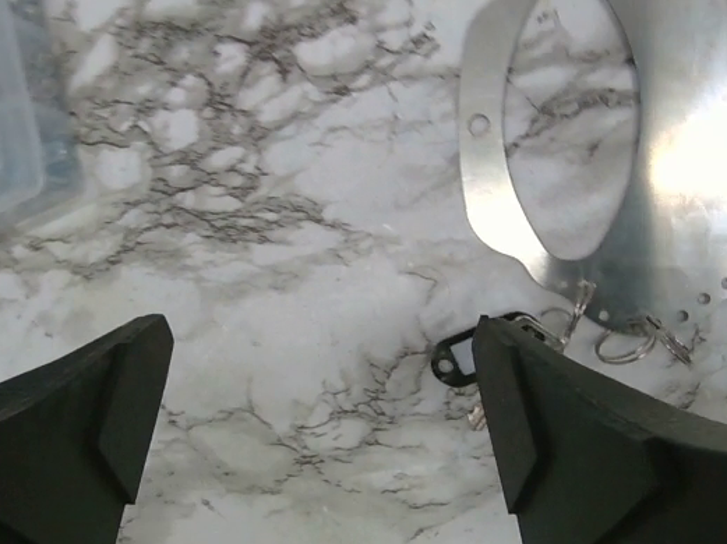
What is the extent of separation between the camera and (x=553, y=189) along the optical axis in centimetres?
22.4

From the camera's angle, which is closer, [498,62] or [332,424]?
[498,62]

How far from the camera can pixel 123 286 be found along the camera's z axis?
0.292m

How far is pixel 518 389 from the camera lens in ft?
0.392

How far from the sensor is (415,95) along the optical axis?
0.791 ft

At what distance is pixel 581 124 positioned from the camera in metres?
0.220

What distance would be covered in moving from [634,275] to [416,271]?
86 millimetres

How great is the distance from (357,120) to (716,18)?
145 mm

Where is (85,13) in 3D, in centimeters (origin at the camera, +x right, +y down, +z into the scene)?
(-15.8, -14.7, 30.0)

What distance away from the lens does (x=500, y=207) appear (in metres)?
0.230

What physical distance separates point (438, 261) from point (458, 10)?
0.109m

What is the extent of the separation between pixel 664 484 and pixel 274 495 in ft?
0.750

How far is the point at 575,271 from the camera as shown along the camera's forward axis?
0.221 meters

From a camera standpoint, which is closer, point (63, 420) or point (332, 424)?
point (63, 420)

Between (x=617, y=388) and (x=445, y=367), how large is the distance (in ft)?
0.470

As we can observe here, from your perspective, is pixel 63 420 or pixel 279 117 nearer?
pixel 63 420

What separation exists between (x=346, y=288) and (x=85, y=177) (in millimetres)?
167

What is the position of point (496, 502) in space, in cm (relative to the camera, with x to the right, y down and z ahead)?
(5.5, 9.7, 23.1)

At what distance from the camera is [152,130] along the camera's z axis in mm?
286

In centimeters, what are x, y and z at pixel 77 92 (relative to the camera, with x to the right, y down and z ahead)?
(-16.3, -10.2, 30.2)

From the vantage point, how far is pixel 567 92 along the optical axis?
0.727 ft

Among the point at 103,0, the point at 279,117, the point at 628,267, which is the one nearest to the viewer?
the point at 628,267

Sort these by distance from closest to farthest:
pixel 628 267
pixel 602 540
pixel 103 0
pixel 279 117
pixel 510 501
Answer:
pixel 602 540, pixel 510 501, pixel 628 267, pixel 279 117, pixel 103 0
